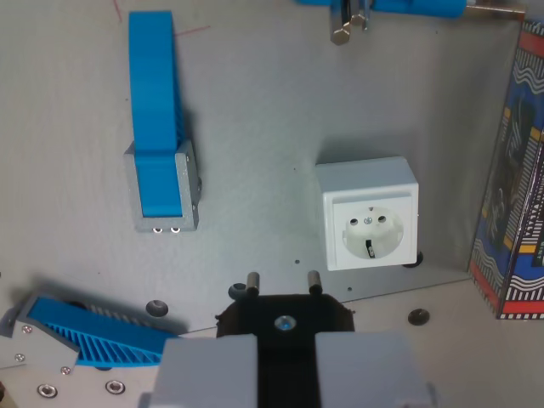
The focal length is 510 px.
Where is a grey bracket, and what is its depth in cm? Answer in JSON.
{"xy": [188, 176], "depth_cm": 33.0}
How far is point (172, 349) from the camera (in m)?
0.104
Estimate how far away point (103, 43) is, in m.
0.327
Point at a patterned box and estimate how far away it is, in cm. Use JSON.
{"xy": [507, 259], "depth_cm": 34.1}
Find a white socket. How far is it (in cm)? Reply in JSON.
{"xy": [369, 195], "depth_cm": 33.1}
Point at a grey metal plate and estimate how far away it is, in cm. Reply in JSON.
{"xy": [280, 101], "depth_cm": 34.7}
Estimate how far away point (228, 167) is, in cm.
36.8
